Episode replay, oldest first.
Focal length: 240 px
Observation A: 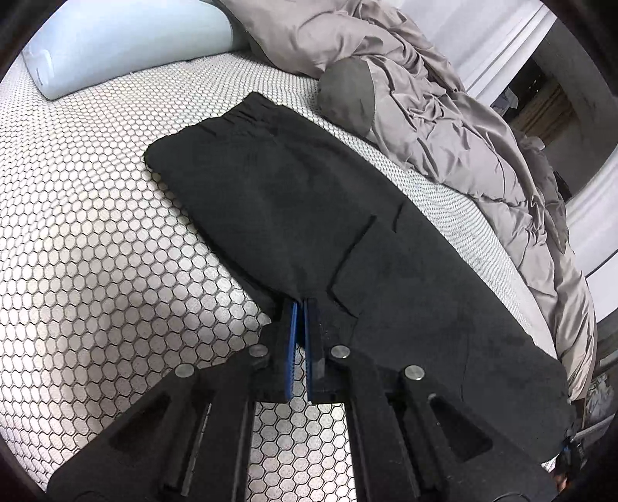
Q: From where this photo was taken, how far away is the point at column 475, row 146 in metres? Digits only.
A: 0.494
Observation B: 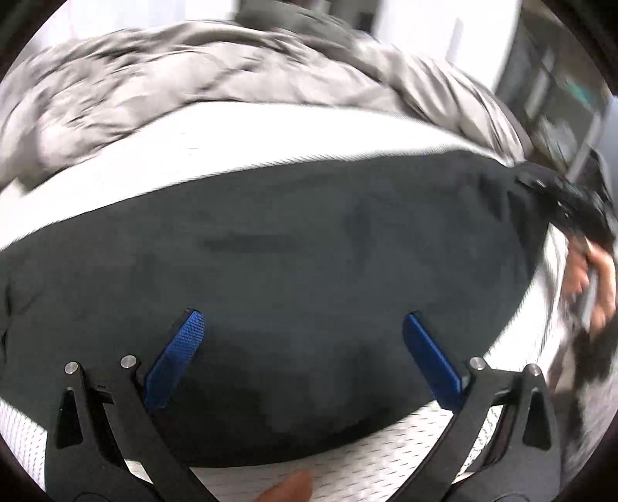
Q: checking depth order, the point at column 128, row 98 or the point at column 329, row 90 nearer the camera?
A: point at column 128, row 98
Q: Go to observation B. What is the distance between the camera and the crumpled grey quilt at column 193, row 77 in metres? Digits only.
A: 0.463
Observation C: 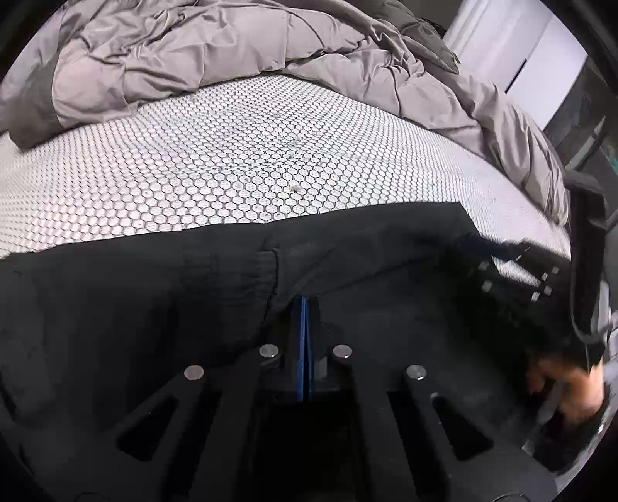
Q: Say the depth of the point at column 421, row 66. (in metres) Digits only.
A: 0.429
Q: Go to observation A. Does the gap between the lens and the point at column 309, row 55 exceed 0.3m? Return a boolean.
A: True
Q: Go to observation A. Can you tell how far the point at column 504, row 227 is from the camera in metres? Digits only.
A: 0.531
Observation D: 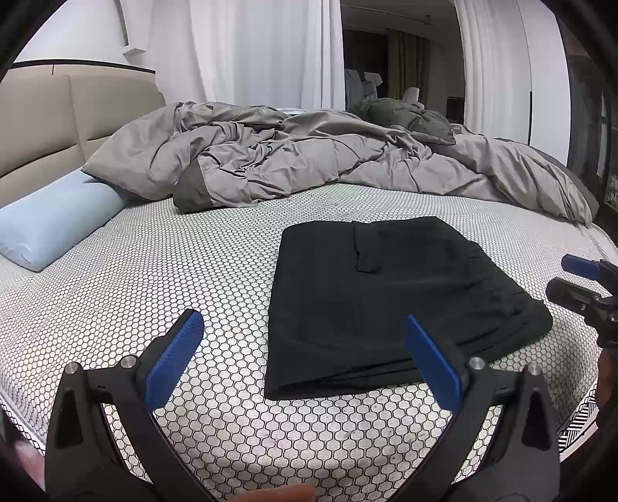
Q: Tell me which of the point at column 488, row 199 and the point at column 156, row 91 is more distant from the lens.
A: point at column 156, row 91
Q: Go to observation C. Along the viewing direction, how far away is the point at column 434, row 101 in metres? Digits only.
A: 0.458
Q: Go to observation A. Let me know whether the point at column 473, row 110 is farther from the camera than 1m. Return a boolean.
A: False
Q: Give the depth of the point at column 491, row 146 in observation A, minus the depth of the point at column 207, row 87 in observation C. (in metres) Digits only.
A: 0.159
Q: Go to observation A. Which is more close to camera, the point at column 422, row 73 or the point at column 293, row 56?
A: point at column 293, row 56
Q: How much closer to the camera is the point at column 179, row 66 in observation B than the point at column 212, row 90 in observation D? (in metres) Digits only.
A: 1.079
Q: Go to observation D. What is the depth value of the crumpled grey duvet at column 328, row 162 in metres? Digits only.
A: 0.785
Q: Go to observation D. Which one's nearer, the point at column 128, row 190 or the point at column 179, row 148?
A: point at column 128, row 190
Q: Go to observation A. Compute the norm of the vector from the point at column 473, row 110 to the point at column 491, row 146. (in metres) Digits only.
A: 0.134
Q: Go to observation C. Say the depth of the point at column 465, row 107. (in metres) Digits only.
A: 0.450
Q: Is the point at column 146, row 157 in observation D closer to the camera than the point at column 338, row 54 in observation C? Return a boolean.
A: False
